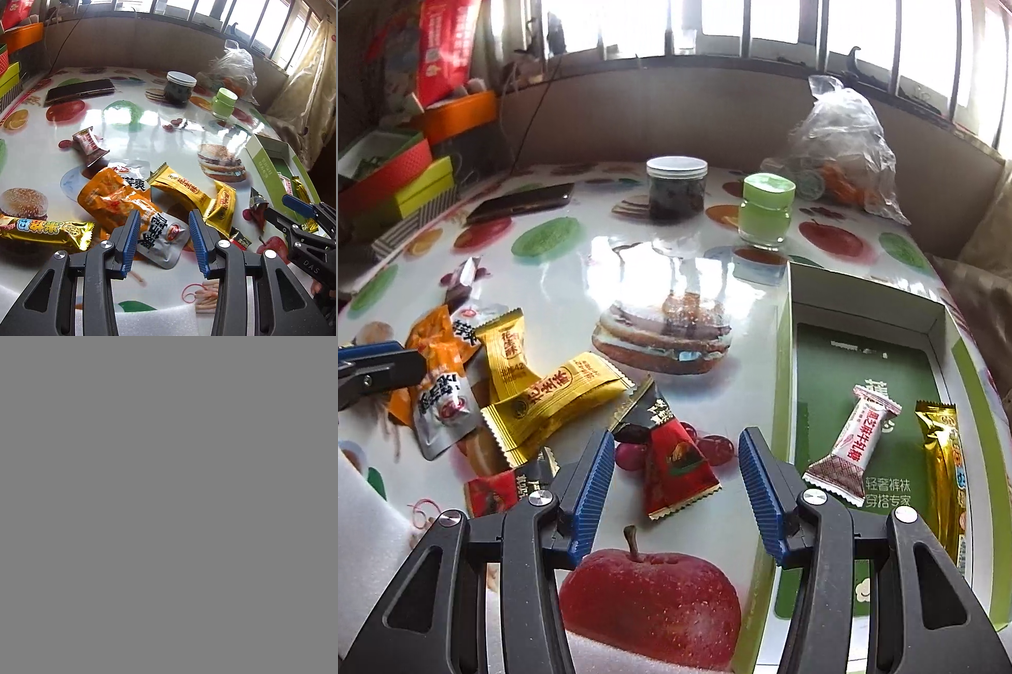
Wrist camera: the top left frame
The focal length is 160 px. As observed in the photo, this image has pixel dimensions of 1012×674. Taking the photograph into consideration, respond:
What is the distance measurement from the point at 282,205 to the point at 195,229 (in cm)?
20.2

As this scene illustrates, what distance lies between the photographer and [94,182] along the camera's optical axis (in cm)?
15.4

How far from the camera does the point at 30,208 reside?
0.13 metres

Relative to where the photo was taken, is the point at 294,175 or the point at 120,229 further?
the point at 294,175

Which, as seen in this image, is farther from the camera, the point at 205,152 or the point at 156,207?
the point at 205,152

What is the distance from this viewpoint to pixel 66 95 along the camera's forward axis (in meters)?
0.26

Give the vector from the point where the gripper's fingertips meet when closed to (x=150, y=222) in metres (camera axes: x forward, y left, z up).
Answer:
(0.020, 0.013, -0.014)

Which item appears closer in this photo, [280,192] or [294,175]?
[280,192]

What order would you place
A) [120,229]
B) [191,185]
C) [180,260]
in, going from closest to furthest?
[120,229], [180,260], [191,185]

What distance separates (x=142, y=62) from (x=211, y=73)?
9.88 inches

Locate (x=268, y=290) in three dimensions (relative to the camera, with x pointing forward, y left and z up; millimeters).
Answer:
(42, -44, -51)

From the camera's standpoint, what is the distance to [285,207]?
198 mm

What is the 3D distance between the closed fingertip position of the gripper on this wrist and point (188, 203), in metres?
0.05

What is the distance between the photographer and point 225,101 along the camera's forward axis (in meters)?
0.32

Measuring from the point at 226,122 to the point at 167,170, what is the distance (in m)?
0.24

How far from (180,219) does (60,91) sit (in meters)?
0.36

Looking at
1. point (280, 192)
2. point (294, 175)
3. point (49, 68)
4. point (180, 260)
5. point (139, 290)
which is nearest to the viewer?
point (139, 290)

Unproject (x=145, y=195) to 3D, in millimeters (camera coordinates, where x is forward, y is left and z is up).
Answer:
(178, 25, -32)

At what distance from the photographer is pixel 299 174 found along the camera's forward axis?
0.932ft

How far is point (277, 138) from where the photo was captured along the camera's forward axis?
0.40 metres

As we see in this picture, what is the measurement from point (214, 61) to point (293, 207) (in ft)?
1.64

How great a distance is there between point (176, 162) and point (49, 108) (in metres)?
0.28

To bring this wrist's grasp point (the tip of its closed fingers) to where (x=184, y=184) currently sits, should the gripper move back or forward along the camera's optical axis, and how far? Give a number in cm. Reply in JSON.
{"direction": "forward", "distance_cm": 5.3}

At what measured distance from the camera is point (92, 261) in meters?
0.06

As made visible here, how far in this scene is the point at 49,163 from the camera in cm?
17.1

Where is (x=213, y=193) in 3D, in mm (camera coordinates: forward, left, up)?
(210, -63, -35)

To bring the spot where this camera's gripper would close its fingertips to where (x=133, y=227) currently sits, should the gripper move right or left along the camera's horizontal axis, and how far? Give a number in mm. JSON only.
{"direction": "left", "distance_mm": 18}
